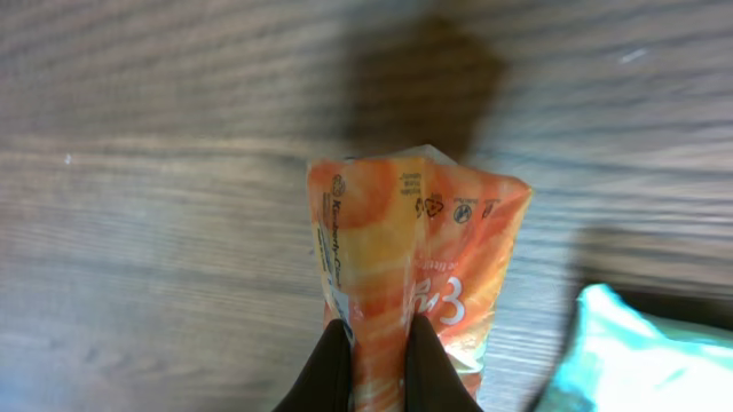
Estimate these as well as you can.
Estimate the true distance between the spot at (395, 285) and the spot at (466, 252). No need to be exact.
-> 2 cm
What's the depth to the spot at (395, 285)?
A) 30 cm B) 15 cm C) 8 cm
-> C
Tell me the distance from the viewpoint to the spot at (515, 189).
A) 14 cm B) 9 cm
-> B
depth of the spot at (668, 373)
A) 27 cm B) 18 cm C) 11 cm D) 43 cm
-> C
